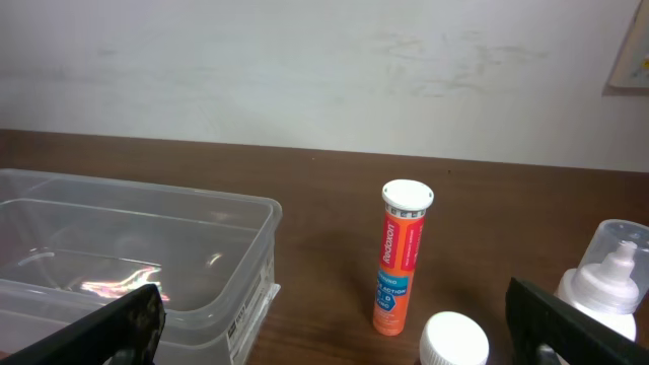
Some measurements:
Straight-line range from the fingertips to the white cap seen at 453,344: 0.090m.
The lateral offset of the container seen at 409,196 from the gripper fingertips is 0.058m to the right.
Along where the gripper points, the separation between its tips and the container seen at 409,196 is 0.124m.
